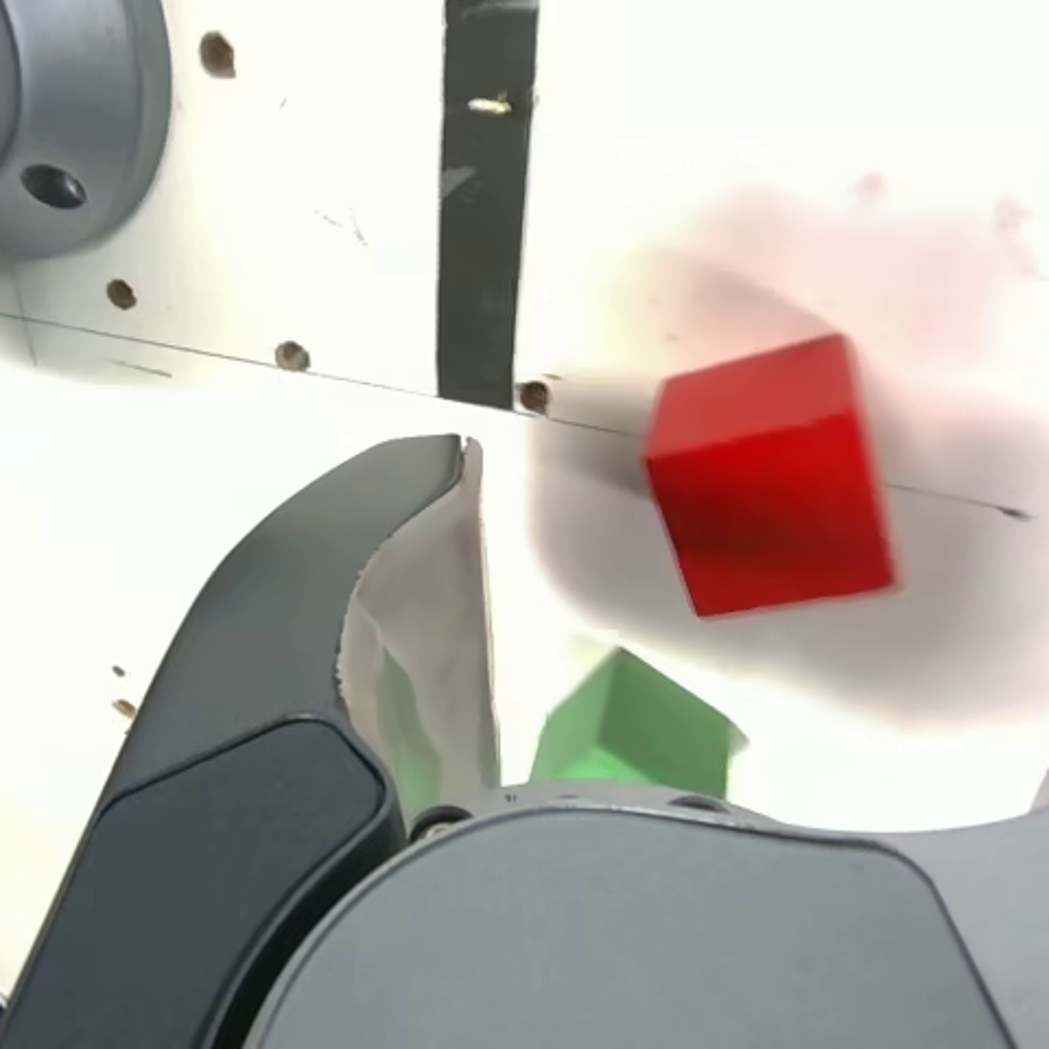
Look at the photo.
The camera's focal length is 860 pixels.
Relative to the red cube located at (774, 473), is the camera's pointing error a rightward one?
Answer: no
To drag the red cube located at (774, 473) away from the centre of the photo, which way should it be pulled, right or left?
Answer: right
